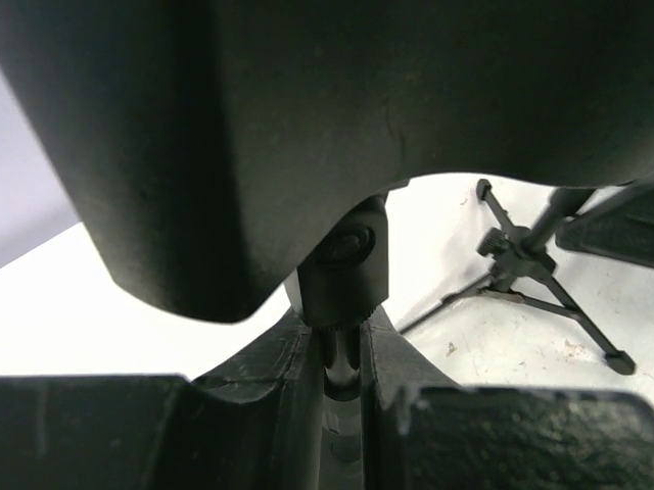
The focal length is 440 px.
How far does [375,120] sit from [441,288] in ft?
0.996

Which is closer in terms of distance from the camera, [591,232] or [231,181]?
[231,181]

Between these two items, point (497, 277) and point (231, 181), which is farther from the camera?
point (497, 277)

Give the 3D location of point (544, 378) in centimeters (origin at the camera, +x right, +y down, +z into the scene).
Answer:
(16.0, 9.8, 31.1)

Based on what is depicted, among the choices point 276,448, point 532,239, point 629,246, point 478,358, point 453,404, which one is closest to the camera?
point 453,404

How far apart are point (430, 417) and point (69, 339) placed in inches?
13.56

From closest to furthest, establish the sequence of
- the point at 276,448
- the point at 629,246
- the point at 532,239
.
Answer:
1. the point at 276,448
2. the point at 629,246
3. the point at 532,239

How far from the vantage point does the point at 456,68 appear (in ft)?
0.196

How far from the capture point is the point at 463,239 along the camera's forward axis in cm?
37.5

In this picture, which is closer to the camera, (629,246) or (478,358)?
(629,246)

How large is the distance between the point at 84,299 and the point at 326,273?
30.2cm

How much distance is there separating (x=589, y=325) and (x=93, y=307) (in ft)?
1.192

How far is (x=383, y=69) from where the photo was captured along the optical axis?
2.23 inches

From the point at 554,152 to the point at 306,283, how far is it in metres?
0.052

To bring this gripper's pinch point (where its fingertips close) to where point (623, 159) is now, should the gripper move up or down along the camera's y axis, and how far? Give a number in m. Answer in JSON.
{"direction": "up", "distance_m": 0.033}

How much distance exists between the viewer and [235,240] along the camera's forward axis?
0.183 feet

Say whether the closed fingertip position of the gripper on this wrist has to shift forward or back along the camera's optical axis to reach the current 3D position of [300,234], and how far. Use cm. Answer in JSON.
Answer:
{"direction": "back", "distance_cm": 8.5}

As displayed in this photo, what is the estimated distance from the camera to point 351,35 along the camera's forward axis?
0.166 feet

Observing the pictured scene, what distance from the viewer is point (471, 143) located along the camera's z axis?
0.070 metres

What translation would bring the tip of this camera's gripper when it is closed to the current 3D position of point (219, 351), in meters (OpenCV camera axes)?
(-0.081, 0.056, 0.166)

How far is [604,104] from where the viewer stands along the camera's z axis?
63 mm

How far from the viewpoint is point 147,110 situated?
0.045 metres

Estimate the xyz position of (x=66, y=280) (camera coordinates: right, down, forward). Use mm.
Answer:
(-192, 26, 340)

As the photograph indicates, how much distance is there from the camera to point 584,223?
0.757 ft

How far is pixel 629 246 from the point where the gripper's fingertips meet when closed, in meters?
0.171

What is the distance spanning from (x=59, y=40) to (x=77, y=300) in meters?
0.335

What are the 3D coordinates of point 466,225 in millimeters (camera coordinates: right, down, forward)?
(124, -18, 383)
